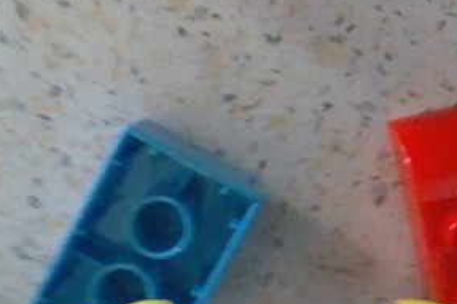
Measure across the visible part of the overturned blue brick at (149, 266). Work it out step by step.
Actual size ≈ 3.2 cm
Opposite edges: (72, 225), (208, 298)
Size in pixels = √((208 - 72)² + (298 - 225)²) = 154 px
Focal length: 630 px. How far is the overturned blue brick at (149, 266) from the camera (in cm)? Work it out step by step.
Depth = focal length × actual size / size in pixels = 630 × 3.2 / 154 = 13.1 cm
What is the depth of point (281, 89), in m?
0.147
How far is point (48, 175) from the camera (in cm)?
14.8
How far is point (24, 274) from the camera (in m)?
0.149
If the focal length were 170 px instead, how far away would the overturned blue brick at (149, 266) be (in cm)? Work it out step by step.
Depth = focal length × actual size / size in pixels = 170 × 3.2 / 154 = 3.5 cm
